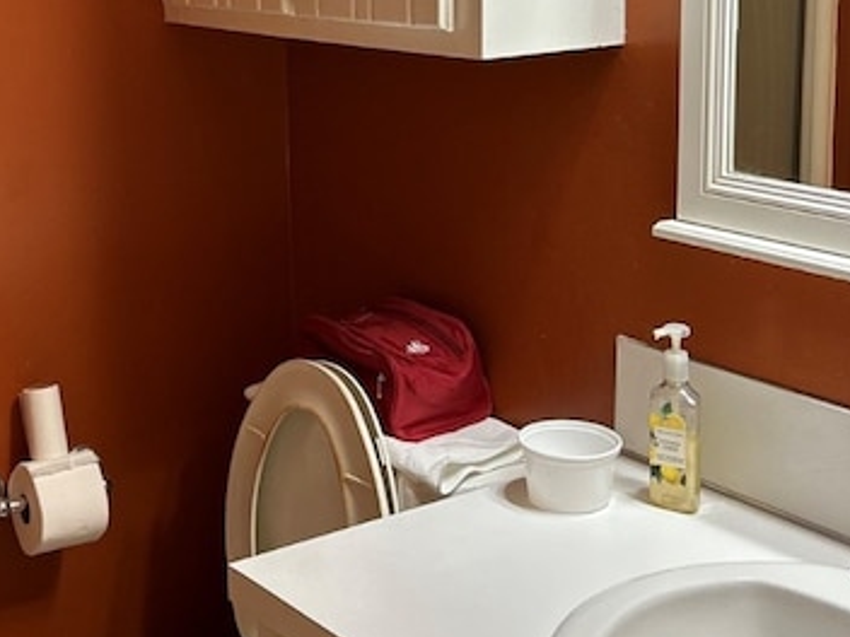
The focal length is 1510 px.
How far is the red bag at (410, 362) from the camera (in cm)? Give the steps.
Endpoints: (322, 356), (465, 322)
Actual size ~ 19.5 cm
Size in pixels = sqrt((465 - 322)**2 + (356 - 322)**2) = 147 px
Distance from the camera = focal length * actual size / size in pixels = 1510 * 19.5 / 147 = 200.3 cm
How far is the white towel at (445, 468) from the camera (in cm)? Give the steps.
Endpoints: (393, 474), (519, 448)
Actual size ~ 15.9 cm
Size in pixels = sqrt((519 - 393)**2 + (474 - 448)**2) = 129 px
Distance from the camera = focal length * actual size / size in pixels = 1510 * 15.9 / 129 = 186.1 cm
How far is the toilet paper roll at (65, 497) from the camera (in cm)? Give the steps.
Endpoints: (69, 452), (68, 550)
Actual size ~ 13.7 cm
Size in pixels = sqrt((69 - 68)**2 + (550 - 452)**2) = 98 px
Distance from the camera = focal length * actual size / size in pixels = 1510 * 13.7 / 98 = 211.1 cm
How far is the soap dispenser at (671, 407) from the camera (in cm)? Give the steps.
Endpoints: (674, 321), (673, 512)
Actual size ~ 20.8 cm
Size in pixels = sqrt((674 - 673)**2 + (512 - 321)**2) = 191 px
Distance from the camera = focal length * actual size / size in pixels = 1510 * 20.8 / 191 = 164.4 cm
